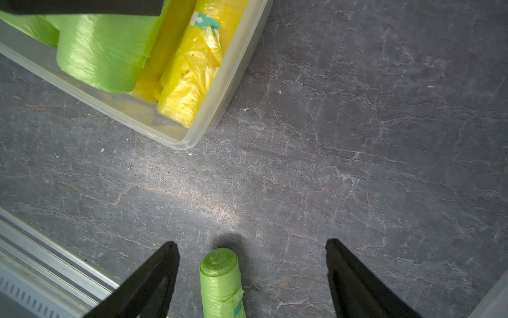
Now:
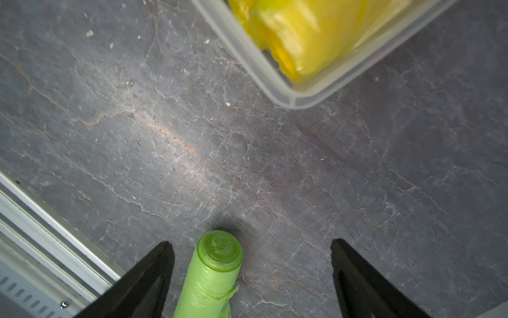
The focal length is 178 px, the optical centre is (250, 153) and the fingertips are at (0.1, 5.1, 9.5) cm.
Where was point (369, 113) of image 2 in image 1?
[287, 115]
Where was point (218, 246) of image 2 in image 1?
[214, 258]
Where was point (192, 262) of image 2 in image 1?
[200, 279]
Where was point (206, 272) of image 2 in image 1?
[209, 280]
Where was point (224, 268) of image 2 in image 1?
[220, 272]
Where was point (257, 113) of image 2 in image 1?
[211, 151]
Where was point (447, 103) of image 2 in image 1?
[344, 81]
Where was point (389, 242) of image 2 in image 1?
[365, 208]
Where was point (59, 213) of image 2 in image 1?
[113, 273]
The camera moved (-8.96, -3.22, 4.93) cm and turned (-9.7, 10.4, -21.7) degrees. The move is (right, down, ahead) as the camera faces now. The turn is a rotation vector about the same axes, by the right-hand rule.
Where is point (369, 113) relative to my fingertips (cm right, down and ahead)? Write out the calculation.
In image 1: (287, 115)
Lens distortion: small
Without the rotation = (287, 115) rotated by (9.7, -10.4, 21.7) degrees = (273, 95)
Parallax in x = 273 - 369 = -96 px
Pixels from centre = 273 - 250 = 23 px
Depth = (focal length × move right - pixels from centre × move ahead) / parallax = (178 × (-8.96) - 23 × 4.93) / (-96) = (-1594.88 - 113.39) / (-96) = -1708.27 / (-96) = 17.8 cm
Right of the camera ≈ 12.0 cm
Down from the camera ≈ -3.8 cm
From the fingertips = (right, down, depth) - fingertips = (12.0, -3.8, 17.8) - (0.1, 5.1, 9.5) = (11.9, -8.9, 8.3) cm
If I closed now, would that point be between the fingertips? no
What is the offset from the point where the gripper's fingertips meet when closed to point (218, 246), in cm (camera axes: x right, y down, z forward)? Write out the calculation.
In image 1: (214, 258)
Lens distortion: small
Without the rotation = (214, 258) rotated by (9.7, -10.4, 21.7) degrees = (152, 201)
Parallax in x = 152 - 218 = -66 px
Pixels from centre = 152 - 250 = -98 px
Depth = (focal length × move right - pixels from centre × move ahead) / parallax = (178 × (-8.96) - (-98) × 4.93) / (-66) = (-1594.88 - (-483.14)) / (-66) = -1111.74 / (-66) = 16.8 cm
Right of the camera ≈ -3.0 cm
Down from the camera ≈ 8.1 cm
From the fingertips = (right, down, depth) - fingertips = (-3.0, 8.1, 16.8) - (0.1, 5.1, 9.5) = (-3.1, 3.0, 7.3) cm
If I closed now, would that point be between the fingertips? no
